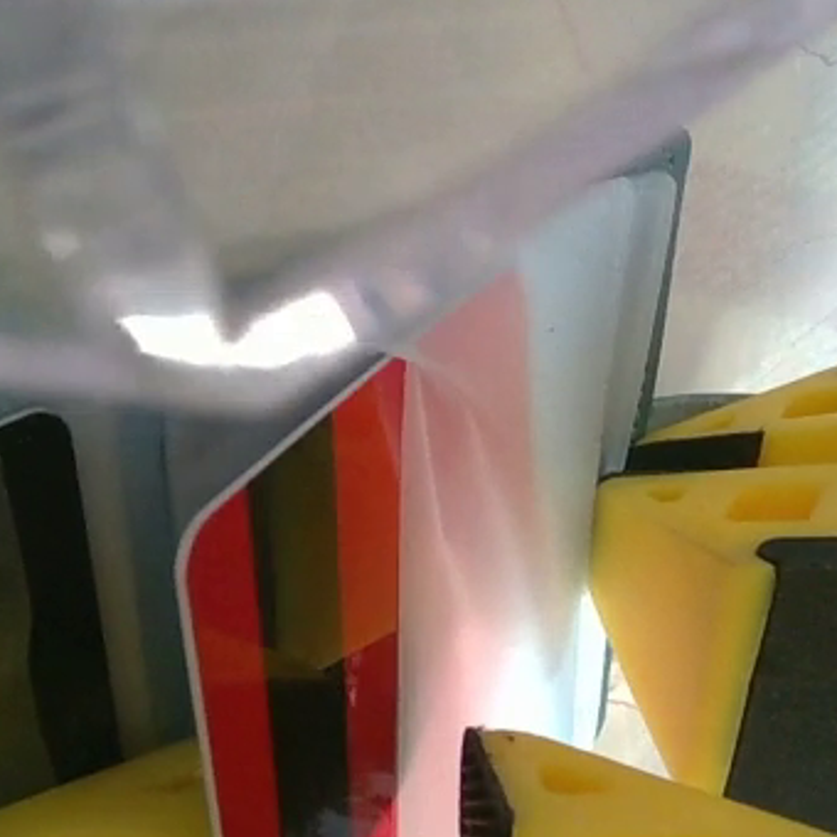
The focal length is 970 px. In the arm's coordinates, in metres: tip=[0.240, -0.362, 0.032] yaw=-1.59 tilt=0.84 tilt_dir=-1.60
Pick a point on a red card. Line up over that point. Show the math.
Red card: pixel (304, 658)
Where the gripper would land: (370, 780)
Gap right in the image: about -0.009 m
Gap up in the image: about 0.022 m
Image right, in the arm's axes = (cos(yaw), sin(yaw)) = (cos(-1.59), sin(-1.59)) = (-0.019, -1.000)
Image up, in the arm's axes = (-sin(yaw), cos(yaw)) = (1.000, -0.019)
Move = gap right * image right + gap up * image up = -0.009 * (-0.019, -1.000) + 0.022 * (1.000, -0.019) = (0.022, 0.009) m
Target = tip + move = (0.240, -0.362) + (0.022, 0.009) = (0.262, -0.353) m
Length of the move = sqrt(0.022^2 + 0.009^2) = 0.024 m
Lined up before moving (within 0.02 m)? 0.024 >= 0.02, so no
